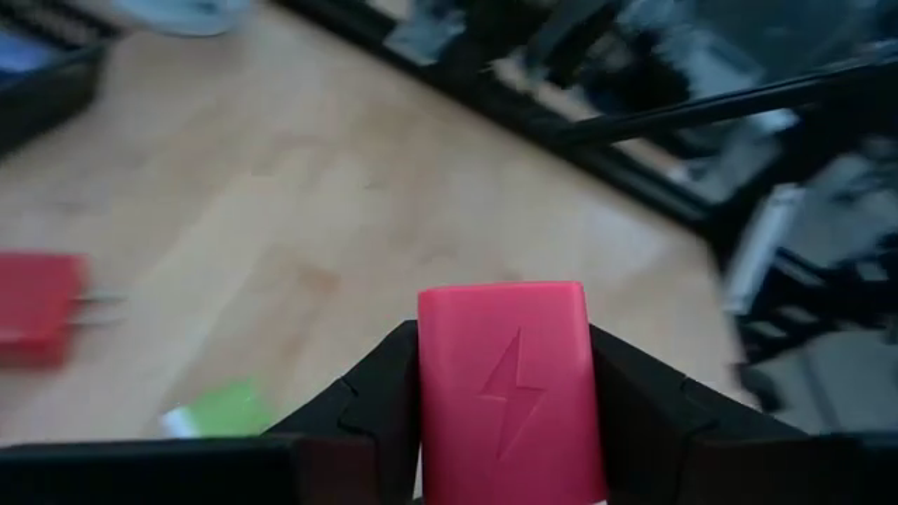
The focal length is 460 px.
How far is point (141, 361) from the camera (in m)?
0.212
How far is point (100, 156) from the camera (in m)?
0.268
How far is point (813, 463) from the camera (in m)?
0.042
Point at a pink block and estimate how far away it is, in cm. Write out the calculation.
Location: (508, 386)
Edges: (421, 398), (595, 392)
Apparent span = sqrt((595 - 421)^2 + (398 - 392)^2) = 174 px
Physical span ≈ 3.0 cm
Distance from the camera = focal length * physical span / apparent span = 460 * 3.0 / 174 = 7.9 cm
